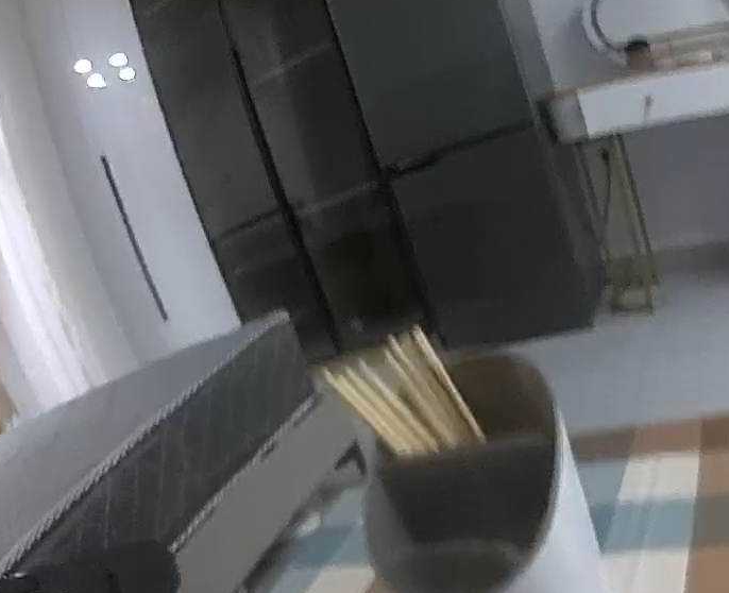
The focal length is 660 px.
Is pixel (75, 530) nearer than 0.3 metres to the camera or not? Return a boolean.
false

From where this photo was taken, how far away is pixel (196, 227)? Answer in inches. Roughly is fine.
99 inches

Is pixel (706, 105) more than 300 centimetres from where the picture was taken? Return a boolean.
false

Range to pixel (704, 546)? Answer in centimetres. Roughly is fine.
36 centimetres

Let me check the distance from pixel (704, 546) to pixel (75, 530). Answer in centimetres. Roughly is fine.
79 centimetres

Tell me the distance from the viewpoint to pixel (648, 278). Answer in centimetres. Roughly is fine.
208 centimetres

